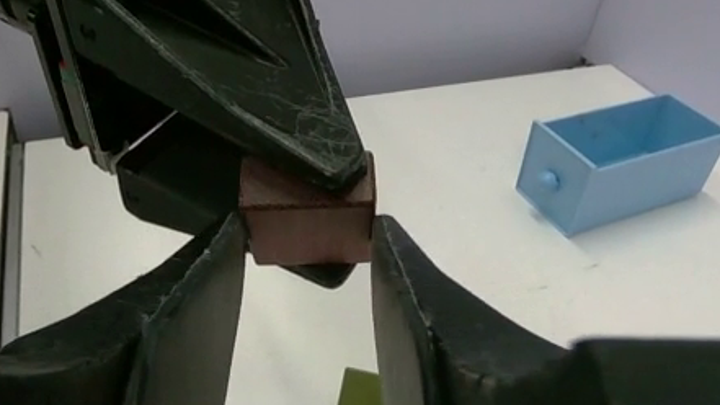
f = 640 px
The camera sees the reddish-brown wooden block at a depth of 14.3 centimeters.
The side-to-side move that centers the gripper on the reddish-brown wooden block is 0.1 centimeters right.
